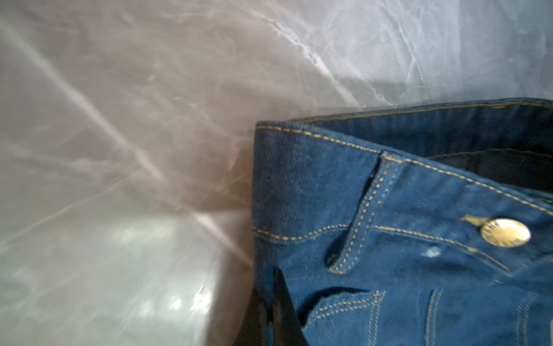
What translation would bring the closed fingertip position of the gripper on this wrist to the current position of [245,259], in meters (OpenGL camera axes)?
(-0.015, -0.006, -0.035)

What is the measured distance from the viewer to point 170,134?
108mm

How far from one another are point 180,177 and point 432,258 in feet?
0.559

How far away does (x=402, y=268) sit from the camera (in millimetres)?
129

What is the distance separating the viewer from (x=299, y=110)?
0.415ft

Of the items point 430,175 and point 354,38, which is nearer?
point 430,175

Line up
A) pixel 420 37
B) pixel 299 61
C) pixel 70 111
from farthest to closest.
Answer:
1. pixel 420 37
2. pixel 299 61
3. pixel 70 111

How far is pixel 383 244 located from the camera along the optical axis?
117 millimetres

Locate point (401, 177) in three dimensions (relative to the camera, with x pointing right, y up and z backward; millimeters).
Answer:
(66, -4, -97)

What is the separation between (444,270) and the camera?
13.6cm

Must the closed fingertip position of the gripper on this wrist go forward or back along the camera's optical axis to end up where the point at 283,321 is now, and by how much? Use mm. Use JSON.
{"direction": "back", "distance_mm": 31}

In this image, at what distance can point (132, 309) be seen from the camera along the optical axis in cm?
11.5

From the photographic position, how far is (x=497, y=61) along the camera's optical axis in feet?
0.557

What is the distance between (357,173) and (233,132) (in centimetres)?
7.2

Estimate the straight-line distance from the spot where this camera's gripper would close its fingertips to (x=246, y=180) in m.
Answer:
0.055

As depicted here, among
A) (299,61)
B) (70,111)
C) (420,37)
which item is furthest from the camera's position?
(420,37)

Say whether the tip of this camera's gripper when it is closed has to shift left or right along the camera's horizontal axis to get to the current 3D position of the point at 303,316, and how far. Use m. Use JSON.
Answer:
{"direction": "right", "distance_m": 0.024}

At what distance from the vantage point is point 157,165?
108mm

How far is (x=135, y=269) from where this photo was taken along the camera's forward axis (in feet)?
0.368

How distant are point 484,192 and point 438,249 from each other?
44mm

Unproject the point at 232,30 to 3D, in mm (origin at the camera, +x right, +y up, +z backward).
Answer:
(-21, 74, -110)

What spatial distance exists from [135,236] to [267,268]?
0.078m

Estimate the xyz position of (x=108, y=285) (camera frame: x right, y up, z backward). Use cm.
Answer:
(-9.1, -6.1, -11.0)

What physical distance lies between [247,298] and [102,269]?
0.287 ft

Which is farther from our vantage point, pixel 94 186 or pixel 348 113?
pixel 348 113

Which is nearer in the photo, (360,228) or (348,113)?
(360,228)

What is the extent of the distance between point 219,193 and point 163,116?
0.051 meters
